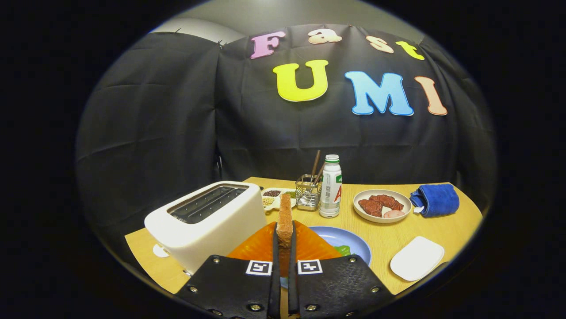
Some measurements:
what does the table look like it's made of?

The table looks like it's made of light-colored wood.

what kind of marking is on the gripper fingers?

Each finger has a square black-and-white fiducial-style tag on it.

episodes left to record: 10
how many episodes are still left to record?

10 episodes

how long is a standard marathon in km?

About 42.2 km

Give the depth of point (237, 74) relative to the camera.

72.0 centimetres

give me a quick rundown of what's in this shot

A gripper holds a piece of bread over a table with a toaster, a bottle, plates and some food, in front of a black curtain with colorful letters on it.

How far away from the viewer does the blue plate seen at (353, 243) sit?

23.5 centimetres

